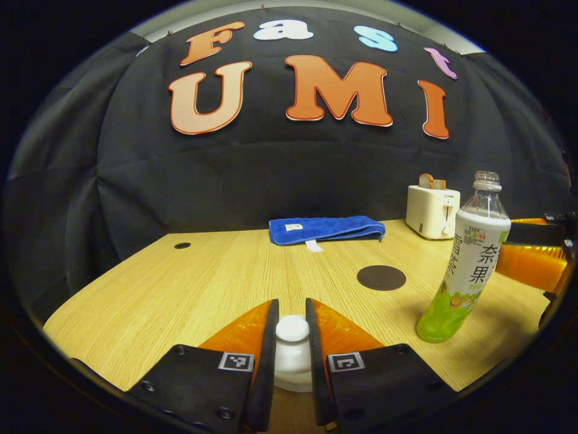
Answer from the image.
- How far does the surface at (433, 283) lie from the point of view of this shot (millimeters)?
- about 252 millimeters
- Depth of the surface at (301, 275) from the viewer (millimeters)?
- about 361 millimeters
- Tell me: the surface at (268, 162) or the teacup lid at (292, 343), which is nearer the camera?
- the teacup lid at (292, 343)
- 1000 millimeters — is the surface at (181, 182) closer than that to the camera?
- yes
- If I drew a straight line from the teacup lid at (292, 343) to the surface at (188, 323), how long would it be (millimeters)?
- about 205 millimeters
